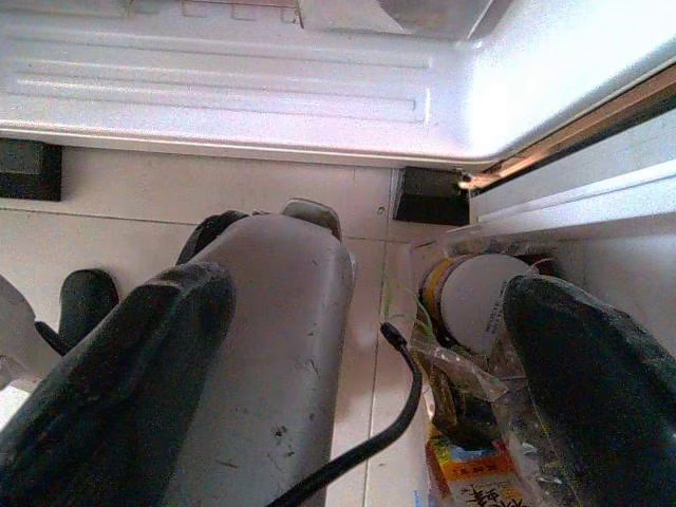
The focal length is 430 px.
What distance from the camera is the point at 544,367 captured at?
85mm

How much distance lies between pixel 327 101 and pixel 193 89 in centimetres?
13.1

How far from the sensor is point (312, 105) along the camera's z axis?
42.4 centimetres

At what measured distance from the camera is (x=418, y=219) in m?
0.56

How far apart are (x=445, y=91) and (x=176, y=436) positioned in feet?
1.34

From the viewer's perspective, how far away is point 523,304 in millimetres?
93

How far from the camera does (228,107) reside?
1.383 feet

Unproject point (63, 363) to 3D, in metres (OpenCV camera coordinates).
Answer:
(-0.040, 0.017, 0.062)

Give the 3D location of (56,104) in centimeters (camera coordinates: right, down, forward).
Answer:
(-28.5, -14.6, 43.3)

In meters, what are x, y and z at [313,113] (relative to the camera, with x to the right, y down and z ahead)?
(-0.025, -0.134, 0.428)

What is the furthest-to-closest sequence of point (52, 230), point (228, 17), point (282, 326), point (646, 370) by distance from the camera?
1. point (52, 230)
2. point (228, 17)
3. point (282, 326)
4. point (646, 370)

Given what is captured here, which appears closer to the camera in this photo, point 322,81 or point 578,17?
point 578,17

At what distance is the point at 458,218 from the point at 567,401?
1.589ft

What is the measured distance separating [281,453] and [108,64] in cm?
43.5

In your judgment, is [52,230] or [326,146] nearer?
[326,146]

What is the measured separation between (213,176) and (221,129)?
14.3 centimetres

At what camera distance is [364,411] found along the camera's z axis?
0.60 m

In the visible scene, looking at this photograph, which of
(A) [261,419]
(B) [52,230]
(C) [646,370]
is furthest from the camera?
(B) [52,230]

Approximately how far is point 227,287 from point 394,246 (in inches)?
19.38

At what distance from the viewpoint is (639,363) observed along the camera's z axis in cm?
6.5

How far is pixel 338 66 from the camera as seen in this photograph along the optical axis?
0.41m

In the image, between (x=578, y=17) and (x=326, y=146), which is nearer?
(x=578, y=17)

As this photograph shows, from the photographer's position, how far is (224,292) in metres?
0.10
